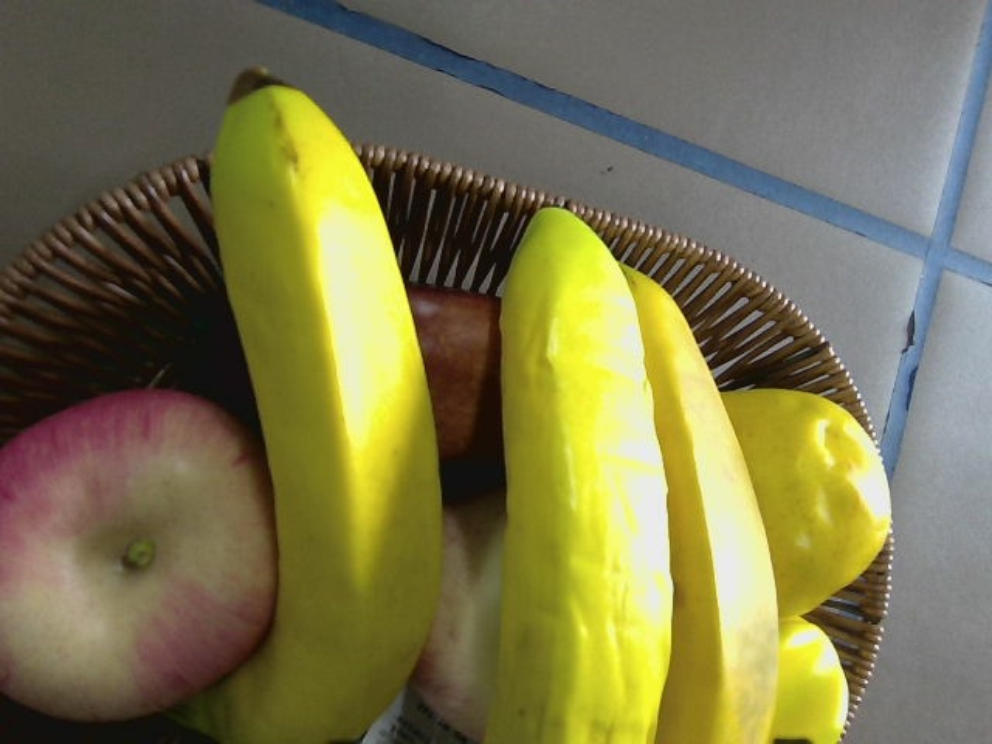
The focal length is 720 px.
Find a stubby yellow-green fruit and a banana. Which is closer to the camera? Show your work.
Stubby yellow-green fruit: pixel (817, 471), depth ≈ 20.7 cm
Banana: pixel (710, 644), depth ≈ 17.2 cm
Compare the depths: 17.2 < 20.7
Closer to the camera: banana
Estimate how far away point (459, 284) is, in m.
0.25
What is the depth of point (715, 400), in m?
0.20
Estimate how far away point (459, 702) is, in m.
0.18
